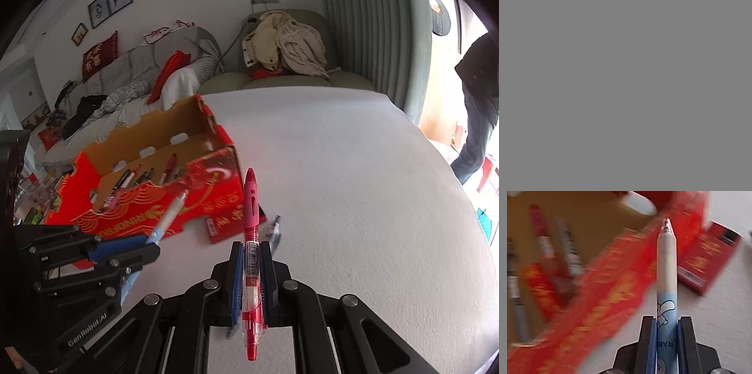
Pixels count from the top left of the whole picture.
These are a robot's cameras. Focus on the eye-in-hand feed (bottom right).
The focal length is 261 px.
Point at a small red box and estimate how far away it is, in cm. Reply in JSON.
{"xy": [706, 259], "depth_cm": 21.5}
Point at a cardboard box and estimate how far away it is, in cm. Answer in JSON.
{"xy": [570, 310], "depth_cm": 12.5}
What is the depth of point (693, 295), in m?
0.204
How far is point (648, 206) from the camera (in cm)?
26.1
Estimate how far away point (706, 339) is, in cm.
18.3
